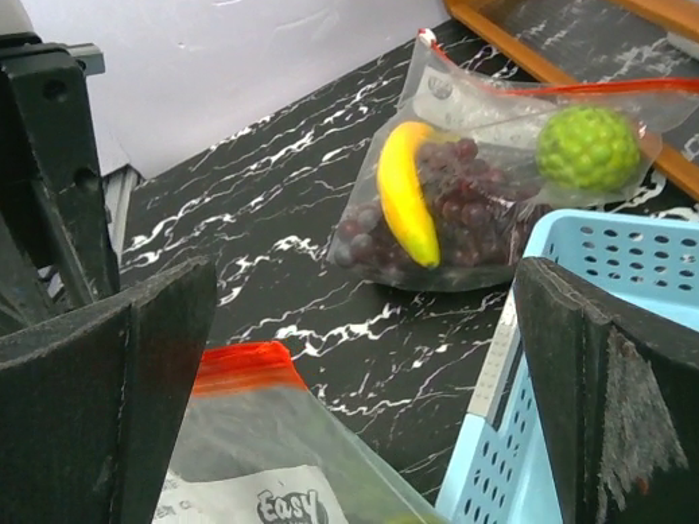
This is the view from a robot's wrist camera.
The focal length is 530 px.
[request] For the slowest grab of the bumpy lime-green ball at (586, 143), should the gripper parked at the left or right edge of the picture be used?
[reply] left
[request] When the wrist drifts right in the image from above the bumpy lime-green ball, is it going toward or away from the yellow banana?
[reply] away from
